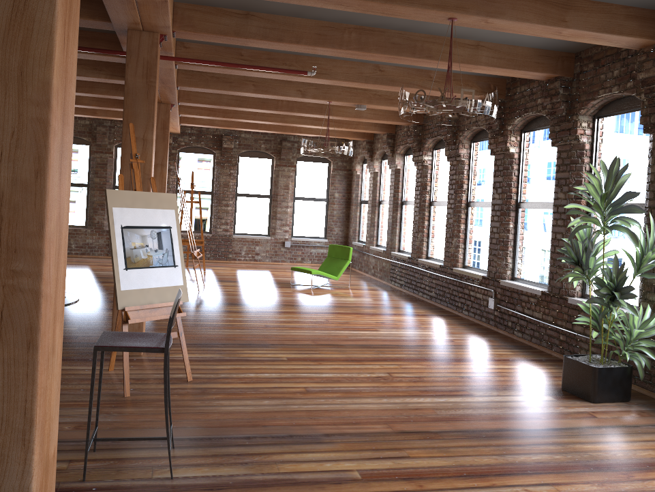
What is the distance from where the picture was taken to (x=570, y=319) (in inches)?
263

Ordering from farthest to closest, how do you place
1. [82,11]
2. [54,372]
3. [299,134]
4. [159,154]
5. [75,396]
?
[299,134], [159,154], [82,11], [75,396], [54,372]

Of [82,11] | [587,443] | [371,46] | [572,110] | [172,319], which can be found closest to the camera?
[172,319]

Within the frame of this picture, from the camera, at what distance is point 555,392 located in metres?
5.47

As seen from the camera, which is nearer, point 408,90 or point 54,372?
point 54,372

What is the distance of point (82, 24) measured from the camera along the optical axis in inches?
222

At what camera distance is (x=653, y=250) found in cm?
504

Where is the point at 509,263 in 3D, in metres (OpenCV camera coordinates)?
(2.44, 0.23, 8.14)

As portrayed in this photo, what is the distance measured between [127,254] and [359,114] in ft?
22.0

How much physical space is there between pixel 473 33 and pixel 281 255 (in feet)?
32.8

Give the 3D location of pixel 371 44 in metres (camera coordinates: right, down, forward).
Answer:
(0.45, -2.06, 6.10)

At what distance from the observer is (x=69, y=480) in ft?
10.7

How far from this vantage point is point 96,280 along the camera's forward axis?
420 inches

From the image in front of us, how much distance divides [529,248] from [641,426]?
3.37 meters

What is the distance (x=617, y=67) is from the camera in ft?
19.6

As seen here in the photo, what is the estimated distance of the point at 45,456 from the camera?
5.29 ft

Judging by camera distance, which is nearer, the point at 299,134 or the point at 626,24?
the point at 626,24

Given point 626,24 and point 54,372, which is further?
point 626,24

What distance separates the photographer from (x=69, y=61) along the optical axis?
5.22 ft

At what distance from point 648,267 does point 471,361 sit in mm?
2059

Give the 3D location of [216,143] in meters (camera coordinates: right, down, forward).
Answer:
(-2.75, -2.53, 14.79)

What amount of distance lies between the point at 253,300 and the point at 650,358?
224 inches

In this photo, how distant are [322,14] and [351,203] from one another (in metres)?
9.89
